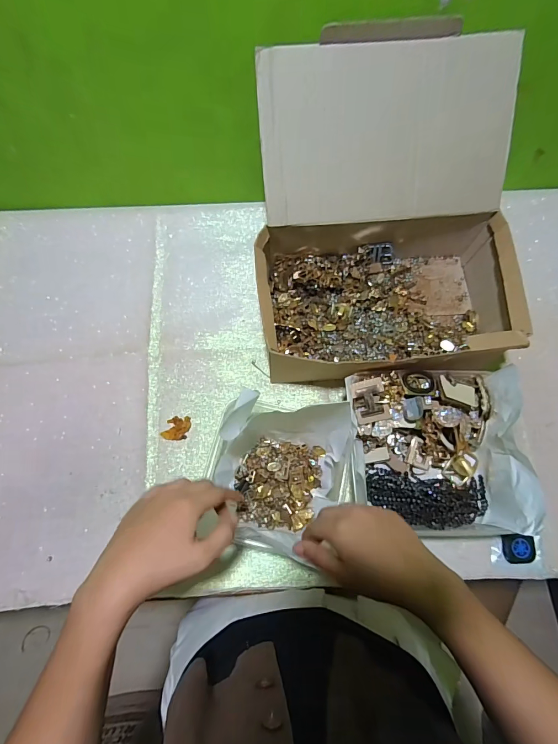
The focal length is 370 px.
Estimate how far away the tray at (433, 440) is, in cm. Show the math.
Opposite edges: (354, 477), (537, 477)
Actual size ≈ 23.3 cm
Size in the image = 537 - 354 = 183 px
Distance = focal length * actual size / size in the image = 370 * 23.3 / 183 = 47.1 cm
